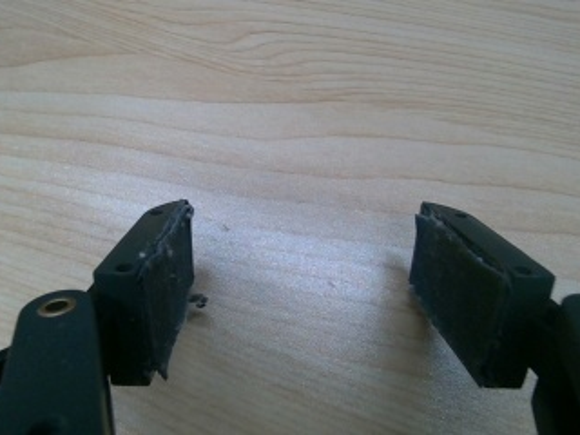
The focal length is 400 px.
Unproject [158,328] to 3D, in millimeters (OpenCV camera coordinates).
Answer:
(-23, 20, 69)

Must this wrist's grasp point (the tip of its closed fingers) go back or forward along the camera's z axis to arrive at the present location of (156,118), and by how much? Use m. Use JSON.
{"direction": "forward", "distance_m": 0.019}

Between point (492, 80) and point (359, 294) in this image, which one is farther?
point (492, 80)

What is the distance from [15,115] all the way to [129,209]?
59 mm

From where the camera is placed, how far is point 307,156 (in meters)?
0.127

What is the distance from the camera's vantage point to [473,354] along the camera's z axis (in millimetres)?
73

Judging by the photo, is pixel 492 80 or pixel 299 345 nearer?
pixel 299 345

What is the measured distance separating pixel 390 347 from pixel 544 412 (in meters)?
0.039

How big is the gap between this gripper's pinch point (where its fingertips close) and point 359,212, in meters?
0.019

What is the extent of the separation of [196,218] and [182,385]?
45mm

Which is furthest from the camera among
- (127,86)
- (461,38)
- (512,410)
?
(461,38)

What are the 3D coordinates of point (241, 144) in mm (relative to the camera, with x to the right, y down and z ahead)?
(-16, -24, 128)

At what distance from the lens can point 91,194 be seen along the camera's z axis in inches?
4.56

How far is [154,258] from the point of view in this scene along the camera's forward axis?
68mm

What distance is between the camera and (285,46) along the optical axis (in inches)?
6.00

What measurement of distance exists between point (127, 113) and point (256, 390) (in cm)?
9.8

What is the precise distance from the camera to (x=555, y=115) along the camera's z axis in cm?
14.2

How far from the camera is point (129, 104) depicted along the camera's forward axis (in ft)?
0.440

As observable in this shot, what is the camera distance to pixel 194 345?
3.81 inches

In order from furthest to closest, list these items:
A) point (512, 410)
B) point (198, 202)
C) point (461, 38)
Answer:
point (461, 38) → point (198, 202) → point (512, 410)

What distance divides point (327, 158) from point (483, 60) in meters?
0.079

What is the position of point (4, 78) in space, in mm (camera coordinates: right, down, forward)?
(-104, -51, 137)

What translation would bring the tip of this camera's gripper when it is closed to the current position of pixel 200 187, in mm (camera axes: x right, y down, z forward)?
(-31, -16, 6)

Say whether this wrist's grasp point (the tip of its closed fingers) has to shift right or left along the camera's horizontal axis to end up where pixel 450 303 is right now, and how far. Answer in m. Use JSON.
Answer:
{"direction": "right", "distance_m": 0.029}

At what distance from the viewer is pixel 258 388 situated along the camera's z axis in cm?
9.3

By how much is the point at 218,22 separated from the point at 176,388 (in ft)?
0.447
